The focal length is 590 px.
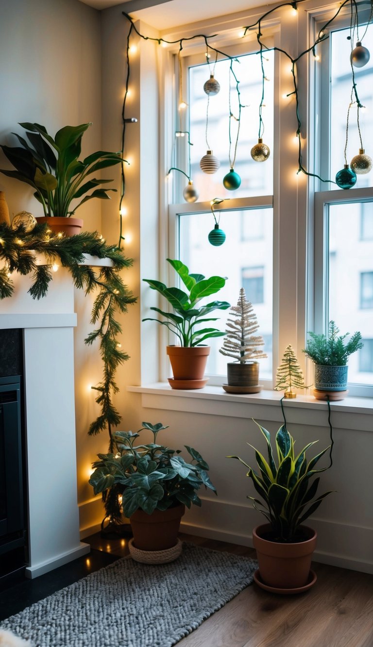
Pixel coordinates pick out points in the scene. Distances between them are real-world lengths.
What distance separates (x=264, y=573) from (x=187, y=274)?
145 cm

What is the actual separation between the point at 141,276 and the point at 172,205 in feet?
1.52

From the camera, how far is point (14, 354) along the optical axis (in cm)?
245

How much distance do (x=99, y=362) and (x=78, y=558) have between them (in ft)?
3.15

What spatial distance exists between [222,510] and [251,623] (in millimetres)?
782

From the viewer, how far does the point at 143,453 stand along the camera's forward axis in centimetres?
293

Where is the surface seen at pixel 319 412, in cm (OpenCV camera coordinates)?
(59, 39, 261)

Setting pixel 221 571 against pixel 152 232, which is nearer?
pixel 221 571

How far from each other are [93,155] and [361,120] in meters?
1.23

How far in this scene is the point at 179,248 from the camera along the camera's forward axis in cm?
329

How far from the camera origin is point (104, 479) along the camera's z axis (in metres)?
2.63

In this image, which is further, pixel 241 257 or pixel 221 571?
pixel 241 257

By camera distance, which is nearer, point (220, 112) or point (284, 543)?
point (284, 543)

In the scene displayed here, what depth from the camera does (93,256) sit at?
106 inches

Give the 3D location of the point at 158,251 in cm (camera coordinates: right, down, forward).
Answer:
(-15, -40, 326)

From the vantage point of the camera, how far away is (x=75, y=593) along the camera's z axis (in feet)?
7.70

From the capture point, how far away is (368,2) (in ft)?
8.65

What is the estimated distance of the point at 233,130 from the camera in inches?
123

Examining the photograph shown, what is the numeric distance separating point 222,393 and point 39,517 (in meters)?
1.01

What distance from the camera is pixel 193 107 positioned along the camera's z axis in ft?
10.7

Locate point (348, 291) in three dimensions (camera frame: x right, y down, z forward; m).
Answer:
(0.76, -0.15, 2.78)
